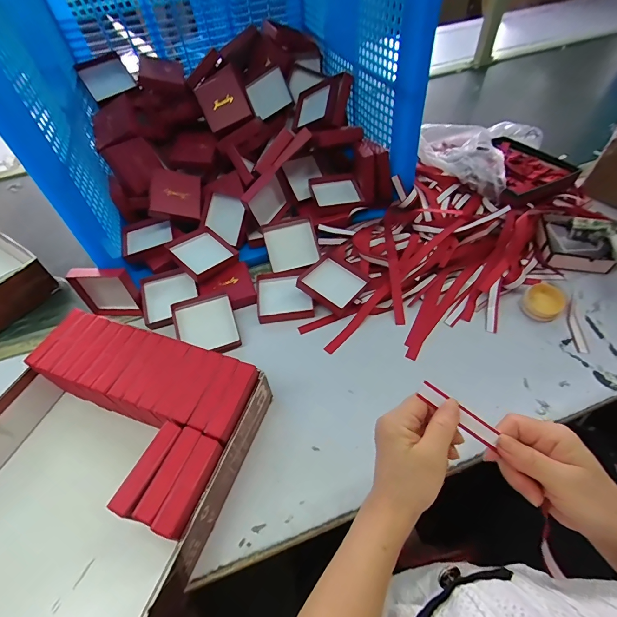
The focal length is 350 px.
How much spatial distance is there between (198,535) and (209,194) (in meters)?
0.551

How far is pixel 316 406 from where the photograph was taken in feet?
1.580

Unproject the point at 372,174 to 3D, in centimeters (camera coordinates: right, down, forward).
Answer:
(12.0, -24.8, 64.6)

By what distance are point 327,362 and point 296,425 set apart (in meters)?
0.106

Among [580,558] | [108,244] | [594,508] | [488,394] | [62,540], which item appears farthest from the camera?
[488,394]

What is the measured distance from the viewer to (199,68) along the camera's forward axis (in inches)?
30.88

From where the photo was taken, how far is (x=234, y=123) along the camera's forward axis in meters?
0.740

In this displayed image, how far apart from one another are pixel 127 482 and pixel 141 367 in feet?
0.434

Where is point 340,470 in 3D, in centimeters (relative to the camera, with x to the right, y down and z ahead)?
(3.9, 19.9, 42.7)

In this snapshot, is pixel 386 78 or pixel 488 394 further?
pixel 488 394

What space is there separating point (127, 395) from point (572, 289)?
673 mm

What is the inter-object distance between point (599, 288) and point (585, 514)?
0.461m

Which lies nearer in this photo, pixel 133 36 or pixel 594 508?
pixel 594 508

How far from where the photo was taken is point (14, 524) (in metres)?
0.425

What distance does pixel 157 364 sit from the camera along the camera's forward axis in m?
0.427

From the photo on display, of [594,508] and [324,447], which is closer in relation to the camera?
[594,508]

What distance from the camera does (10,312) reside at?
1.994 ft

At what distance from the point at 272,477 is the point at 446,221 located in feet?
1.679

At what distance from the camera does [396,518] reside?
26.6 centimetres

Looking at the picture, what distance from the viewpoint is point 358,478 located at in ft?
1.376

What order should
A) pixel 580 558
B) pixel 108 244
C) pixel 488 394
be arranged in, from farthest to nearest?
pixel 488 394, pixel 108 244, pixel 580 558

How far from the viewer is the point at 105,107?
68.3 cm

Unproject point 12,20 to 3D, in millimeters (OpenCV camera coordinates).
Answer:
(-393, -383, 461)
